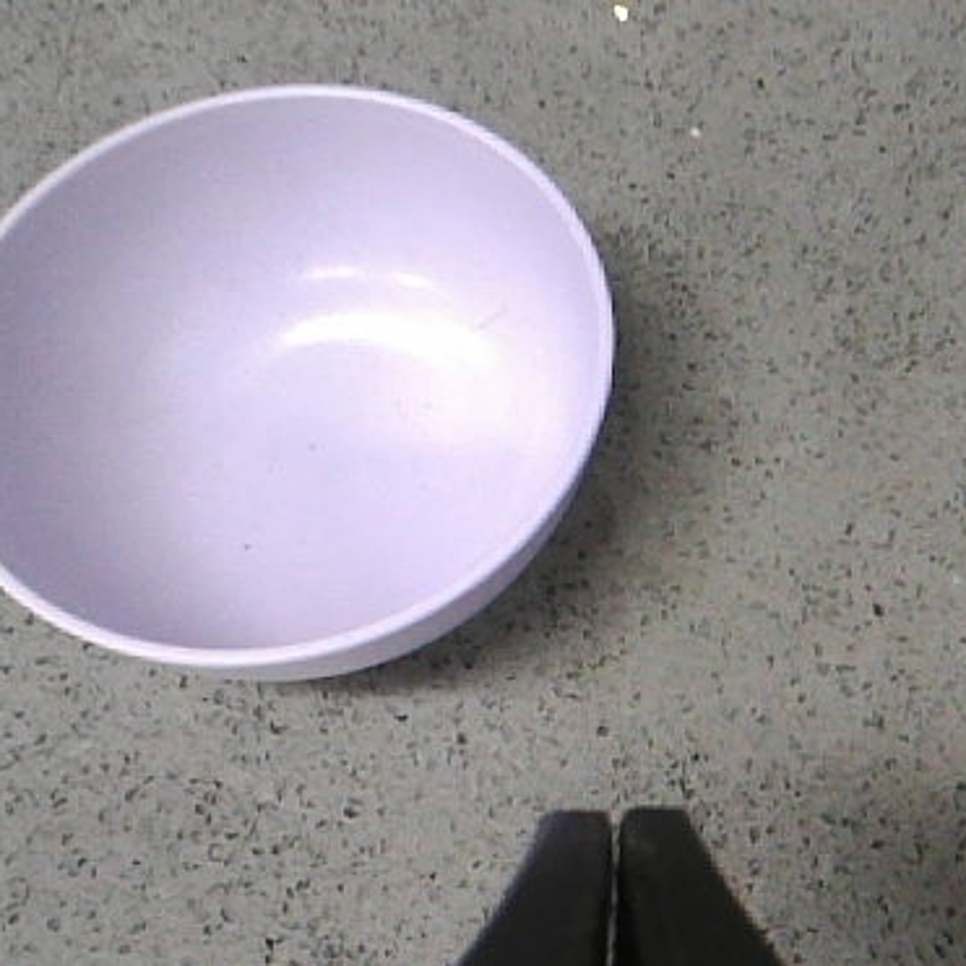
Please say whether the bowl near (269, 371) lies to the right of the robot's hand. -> No.
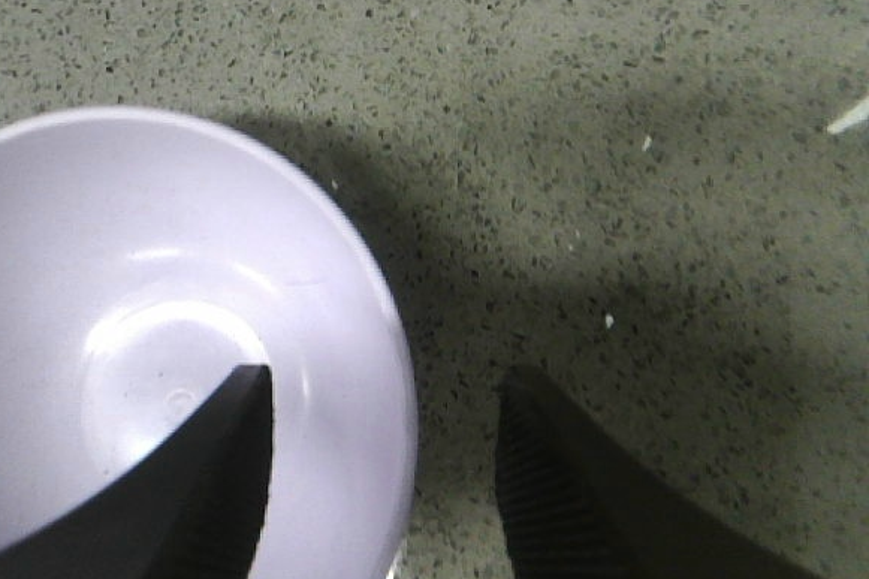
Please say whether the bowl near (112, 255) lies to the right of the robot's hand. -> No.
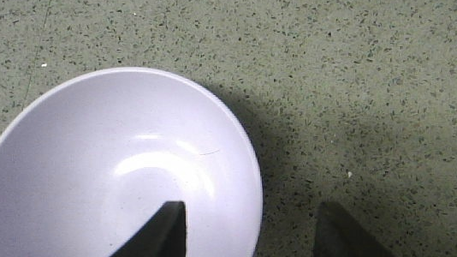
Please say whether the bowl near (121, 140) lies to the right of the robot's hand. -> No.
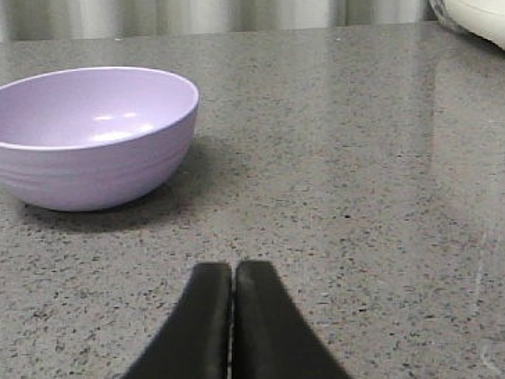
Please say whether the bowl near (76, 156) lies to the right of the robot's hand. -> No.
